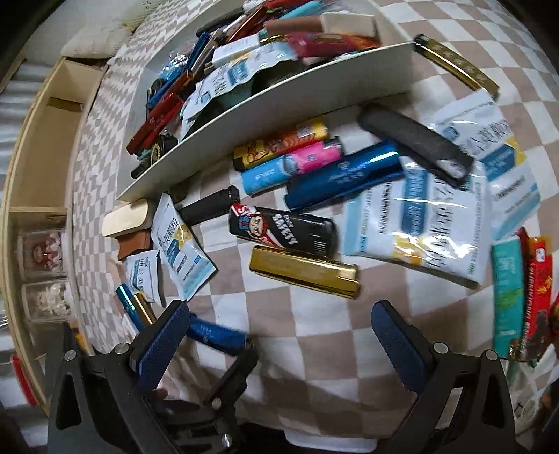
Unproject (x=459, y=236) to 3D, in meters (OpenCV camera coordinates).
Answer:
(0.094, -0.002, 0.084)

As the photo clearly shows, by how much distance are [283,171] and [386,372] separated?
15.7cm

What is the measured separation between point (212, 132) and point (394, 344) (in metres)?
0.167

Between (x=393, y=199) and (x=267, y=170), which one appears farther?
(x=267, y=170)

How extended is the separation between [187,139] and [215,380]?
0.226 metres

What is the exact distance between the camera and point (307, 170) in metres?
0.138

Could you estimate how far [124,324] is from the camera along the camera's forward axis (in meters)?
0.235

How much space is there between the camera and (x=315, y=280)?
0.127 m

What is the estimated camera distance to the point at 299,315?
0.473ft

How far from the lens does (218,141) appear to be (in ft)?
0.480

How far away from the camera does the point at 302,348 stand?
14.1 centimetres

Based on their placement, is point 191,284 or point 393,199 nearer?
point 393,199

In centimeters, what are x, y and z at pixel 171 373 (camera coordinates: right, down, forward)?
(-14.6, 17.7, 21.8)

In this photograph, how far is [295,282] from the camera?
139 mm

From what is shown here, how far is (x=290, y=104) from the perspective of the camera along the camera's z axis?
11.9 cm

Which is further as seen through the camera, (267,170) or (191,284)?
(191,284)

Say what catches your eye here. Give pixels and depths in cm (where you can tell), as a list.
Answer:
- held blue lighter [217, 337]: 16.0 cm
- black cartoon lighter [280, 231]: 14.1 cm
- wooden shelf [38, 168]
- gold lighter [304, 276]: 13.1 cm
- container wall [280, 115]: 12.9 cm

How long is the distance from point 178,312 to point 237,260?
0.263 ft
